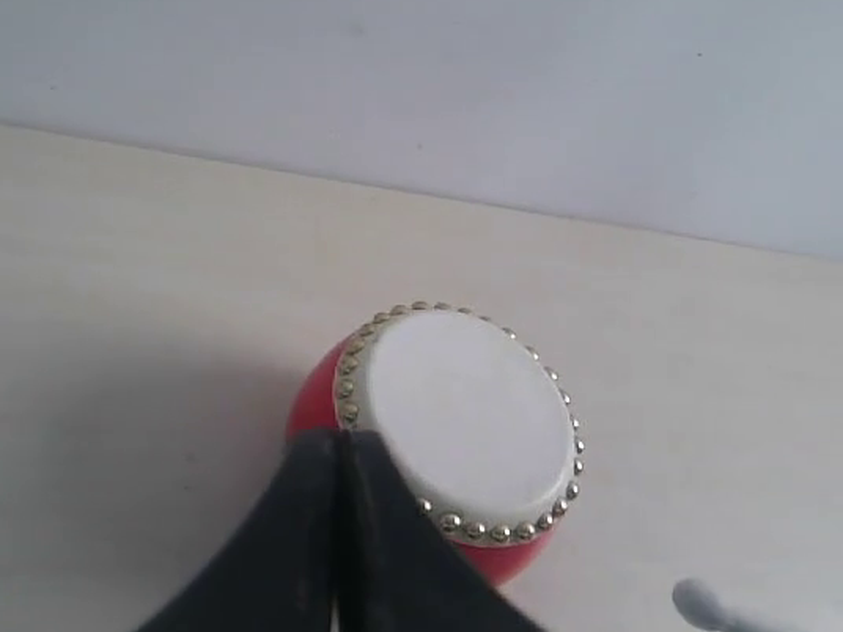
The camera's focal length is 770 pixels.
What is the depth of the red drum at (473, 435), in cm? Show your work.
Real size ≈ 12.7 cm
Edges: (342, 341), (570, 505)
Size in the image = √((570 - 342)² + (505 - 341)²) = 281 px
Depth = focal length · real size / size in the image = 770 · 12.7 / 281 = 34.8 cm
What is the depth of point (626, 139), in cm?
60.2
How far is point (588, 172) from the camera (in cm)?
62.7
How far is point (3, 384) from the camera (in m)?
0.409
